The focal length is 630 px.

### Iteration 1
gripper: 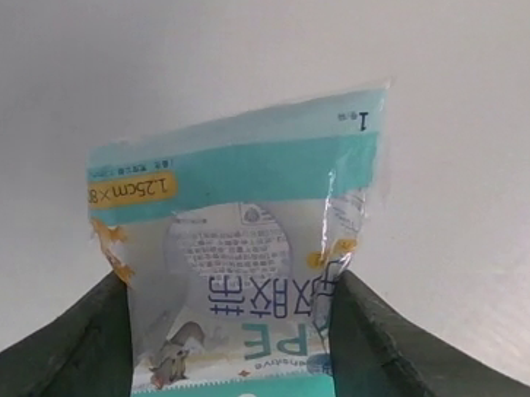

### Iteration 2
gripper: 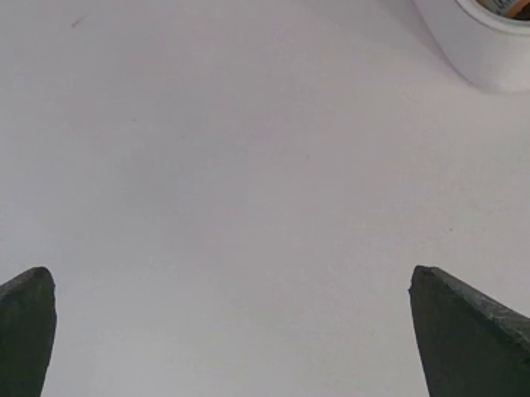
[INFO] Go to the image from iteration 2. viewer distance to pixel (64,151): 0.406 m
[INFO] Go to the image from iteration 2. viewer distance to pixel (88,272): 0.389 m
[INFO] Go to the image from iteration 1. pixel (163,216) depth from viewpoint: 0.127 m
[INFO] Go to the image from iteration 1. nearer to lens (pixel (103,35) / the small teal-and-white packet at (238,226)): the small teal-and-white packet at (238,226)
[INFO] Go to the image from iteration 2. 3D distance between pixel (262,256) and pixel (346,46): 0.131 m
